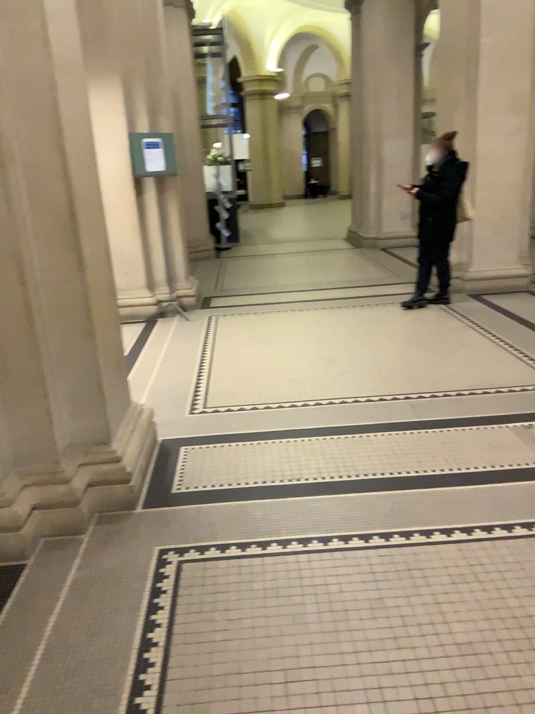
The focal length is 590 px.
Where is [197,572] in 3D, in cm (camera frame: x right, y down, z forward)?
(-25, 82, 217)

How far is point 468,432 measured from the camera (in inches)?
125

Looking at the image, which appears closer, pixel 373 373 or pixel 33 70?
pixel 33 70

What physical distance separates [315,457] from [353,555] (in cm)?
83

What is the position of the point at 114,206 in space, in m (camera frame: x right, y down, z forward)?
(-0.78, -0.73, 3.01)

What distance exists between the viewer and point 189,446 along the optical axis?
126 inches

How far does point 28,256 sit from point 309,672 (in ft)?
5.79

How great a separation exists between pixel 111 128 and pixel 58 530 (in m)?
1.85

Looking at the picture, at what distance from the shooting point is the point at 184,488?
2.75m

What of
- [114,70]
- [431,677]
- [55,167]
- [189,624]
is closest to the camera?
[431,677]

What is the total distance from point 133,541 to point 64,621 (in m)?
0.46

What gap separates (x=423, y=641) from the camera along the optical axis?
1.79m

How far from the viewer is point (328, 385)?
394 centimetres

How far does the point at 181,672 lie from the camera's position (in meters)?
1.75

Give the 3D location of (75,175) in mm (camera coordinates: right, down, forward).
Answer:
(-766, -695, 2359)

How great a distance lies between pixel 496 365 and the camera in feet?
13.4

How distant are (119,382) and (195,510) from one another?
2.18 feet

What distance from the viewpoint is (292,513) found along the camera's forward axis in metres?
2.50

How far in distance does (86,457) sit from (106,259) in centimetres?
88

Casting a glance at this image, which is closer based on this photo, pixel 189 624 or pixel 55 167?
pixel 189 624

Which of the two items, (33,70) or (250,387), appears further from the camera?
(250,387)

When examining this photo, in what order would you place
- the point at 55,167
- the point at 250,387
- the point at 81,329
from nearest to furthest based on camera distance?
the point at 55,167 < the point at 81,329 < the point at 250,387

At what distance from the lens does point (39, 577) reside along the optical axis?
2.19 meters
